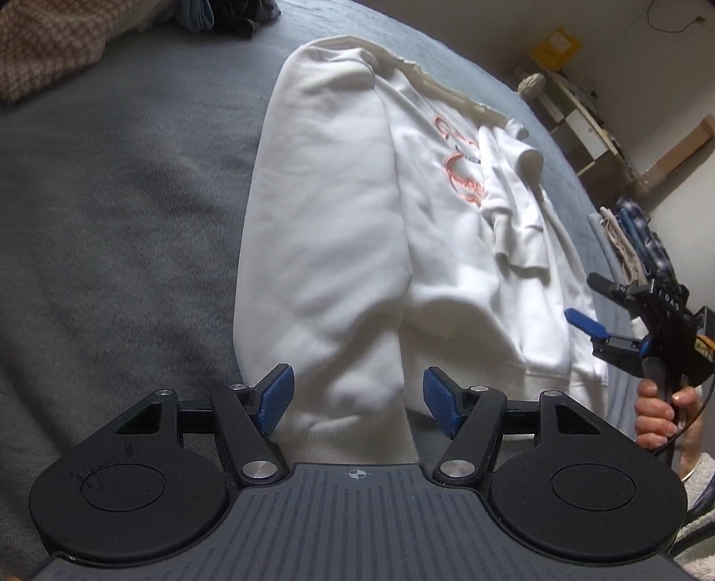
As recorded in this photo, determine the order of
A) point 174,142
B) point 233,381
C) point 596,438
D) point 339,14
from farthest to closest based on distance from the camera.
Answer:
point 339,14, point 174,142, point 233,381, point 596,438

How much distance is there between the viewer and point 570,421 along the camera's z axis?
7.7 cm

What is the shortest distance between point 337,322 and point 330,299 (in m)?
0.017

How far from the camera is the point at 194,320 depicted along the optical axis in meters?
0.166

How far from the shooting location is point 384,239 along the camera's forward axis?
0.690 feet

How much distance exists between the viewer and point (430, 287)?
0.804 ft

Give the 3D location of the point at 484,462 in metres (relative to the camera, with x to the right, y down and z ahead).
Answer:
(0.027, 0.037, 0.063)

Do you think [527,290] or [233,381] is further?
[527,290]

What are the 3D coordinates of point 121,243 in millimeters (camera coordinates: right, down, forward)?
(-140, -30, 159)

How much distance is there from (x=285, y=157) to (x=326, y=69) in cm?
15.4

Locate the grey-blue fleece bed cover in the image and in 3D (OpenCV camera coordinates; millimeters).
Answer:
(112,215), at (-153, -49, 161)

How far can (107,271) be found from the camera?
14.8 cm

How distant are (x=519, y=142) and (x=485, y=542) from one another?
55.1 centimetres

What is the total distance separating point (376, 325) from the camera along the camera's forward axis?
180 millimetres

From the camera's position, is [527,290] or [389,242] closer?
[389,242]

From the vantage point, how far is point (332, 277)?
0.191 meters

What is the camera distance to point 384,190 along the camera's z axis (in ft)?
0.778

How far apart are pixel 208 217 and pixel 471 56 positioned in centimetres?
184.8
